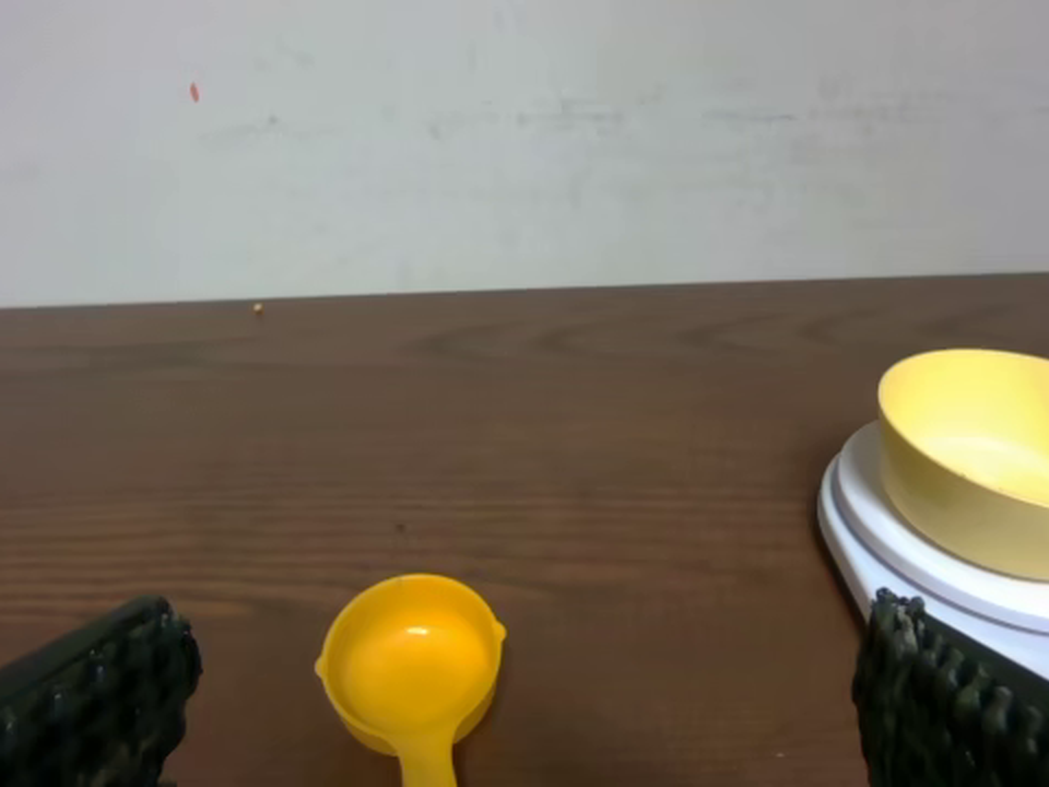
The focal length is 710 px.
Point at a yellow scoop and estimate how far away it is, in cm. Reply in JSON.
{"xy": [411, 645], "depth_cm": 28.3}
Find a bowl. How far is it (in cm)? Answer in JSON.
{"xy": [1043, 468], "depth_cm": 32.3}
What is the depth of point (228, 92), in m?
0.51
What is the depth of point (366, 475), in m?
0.39
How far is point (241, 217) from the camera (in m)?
0.56
